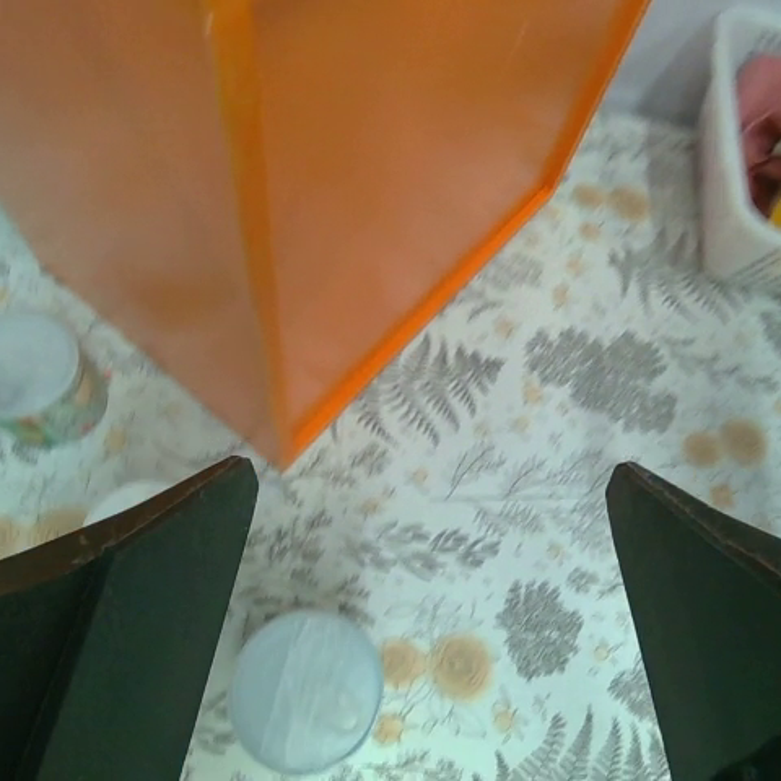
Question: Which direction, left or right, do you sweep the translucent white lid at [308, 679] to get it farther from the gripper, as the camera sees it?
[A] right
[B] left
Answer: [B]

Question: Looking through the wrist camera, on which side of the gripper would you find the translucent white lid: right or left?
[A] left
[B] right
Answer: [A]

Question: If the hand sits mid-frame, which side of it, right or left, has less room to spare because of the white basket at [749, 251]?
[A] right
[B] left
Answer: [A]

